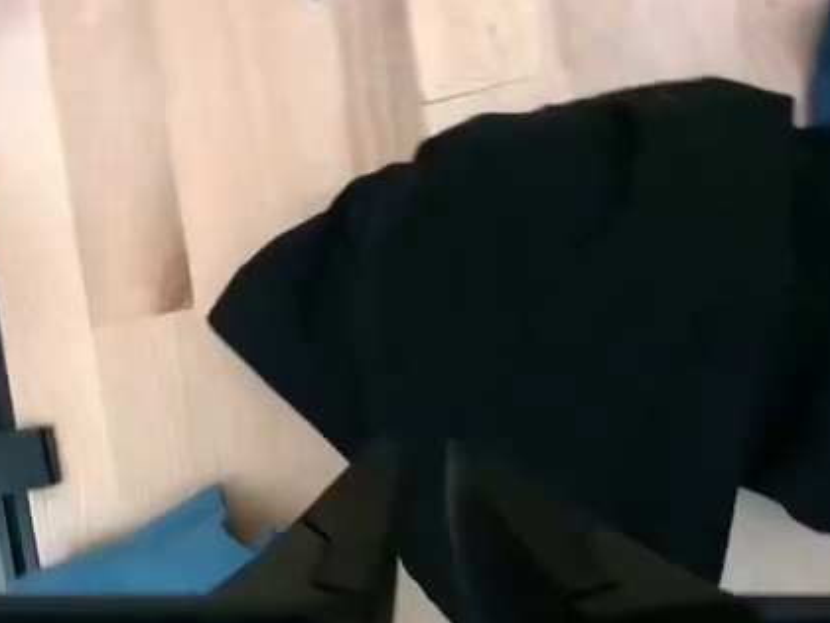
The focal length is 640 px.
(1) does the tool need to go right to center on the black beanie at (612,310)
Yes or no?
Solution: yes
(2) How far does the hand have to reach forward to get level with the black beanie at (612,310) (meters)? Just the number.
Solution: 0.053
